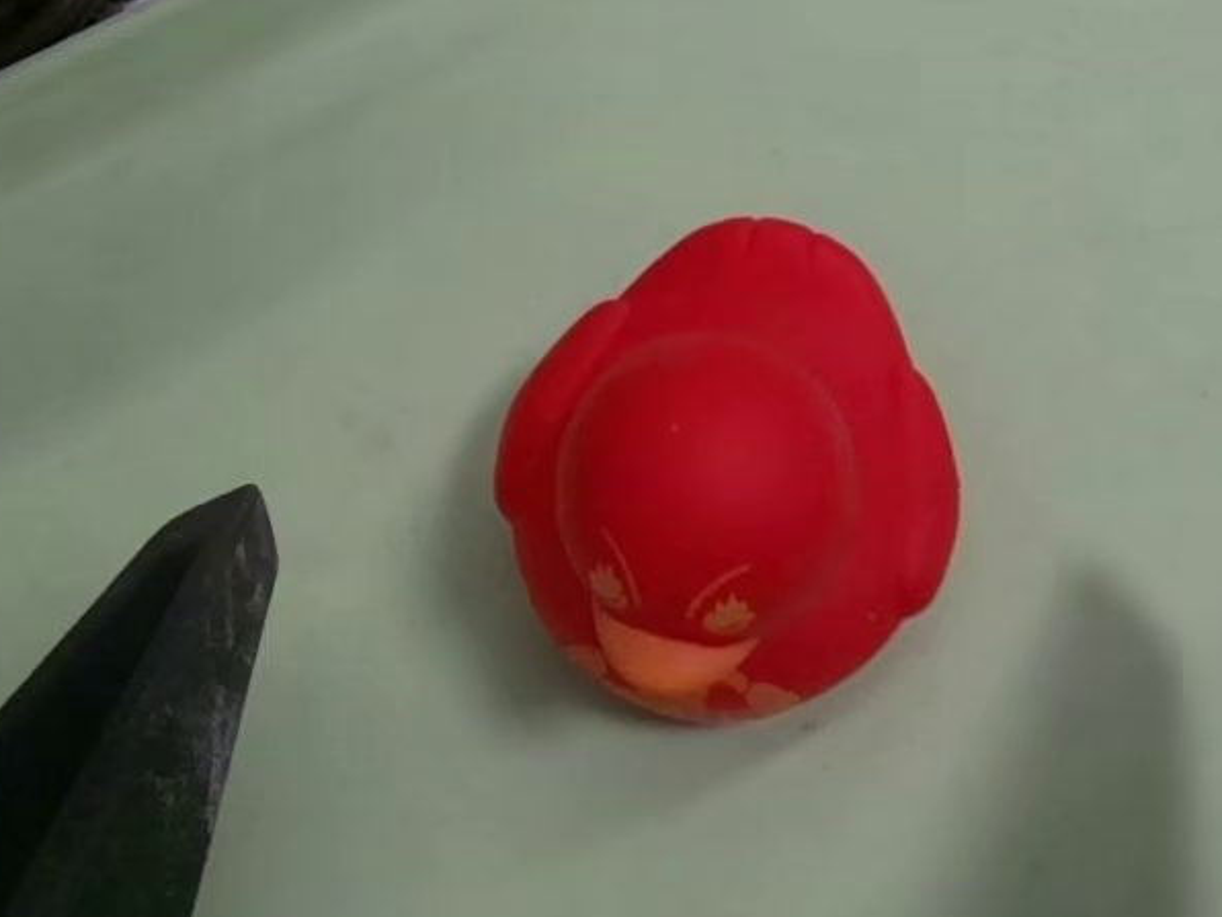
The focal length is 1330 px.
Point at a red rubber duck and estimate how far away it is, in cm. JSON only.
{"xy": [726, 470], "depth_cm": 10.8}
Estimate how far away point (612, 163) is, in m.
0.17
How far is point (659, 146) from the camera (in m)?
0.17
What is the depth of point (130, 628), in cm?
9.9
